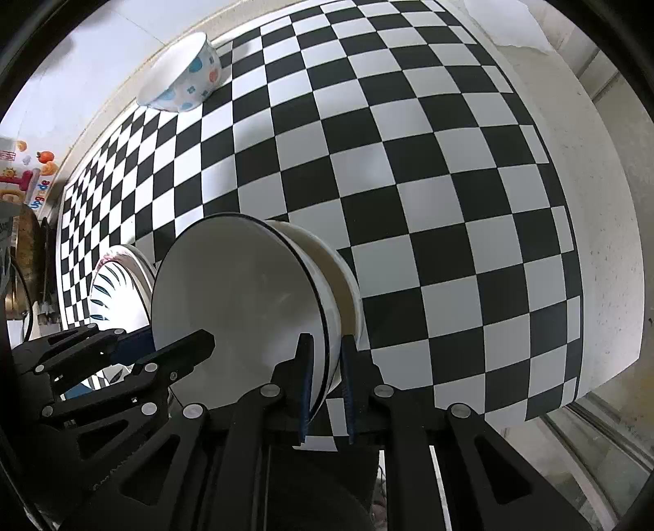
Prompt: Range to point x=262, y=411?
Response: 6.6 centimeters.

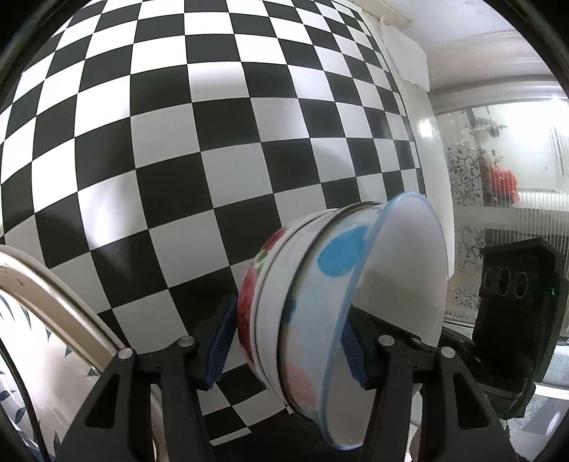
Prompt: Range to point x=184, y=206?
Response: 12.2 centimeters.

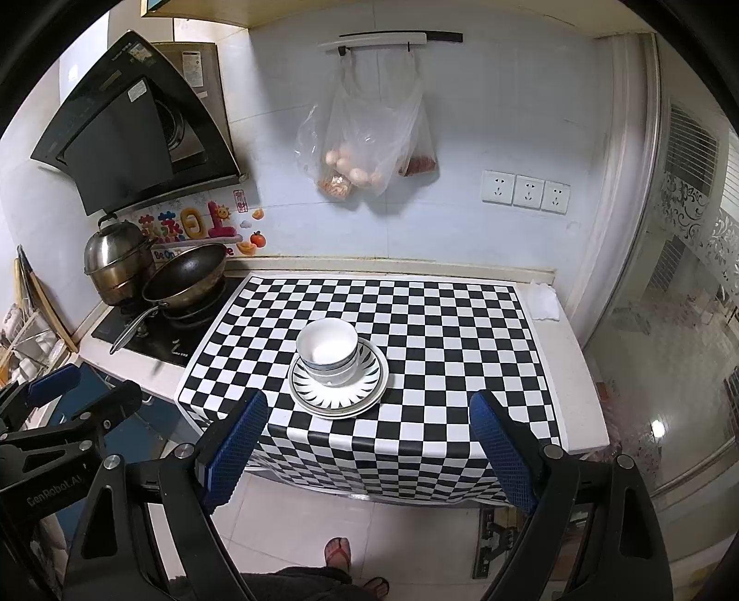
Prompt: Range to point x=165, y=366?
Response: 63.1 centimeters.

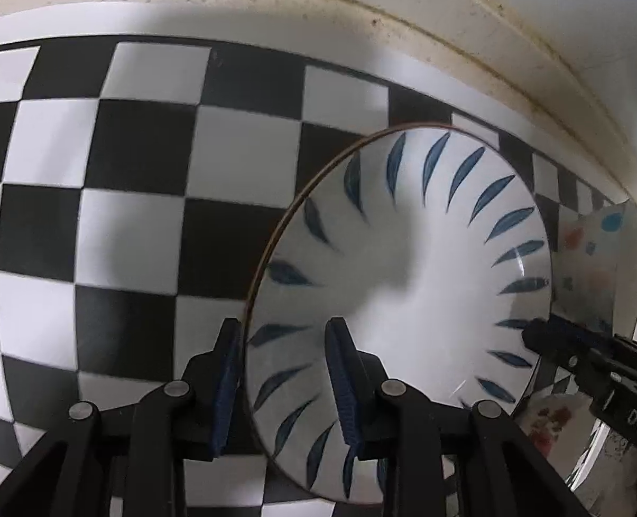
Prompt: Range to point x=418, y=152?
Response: 13.8 centimeters.

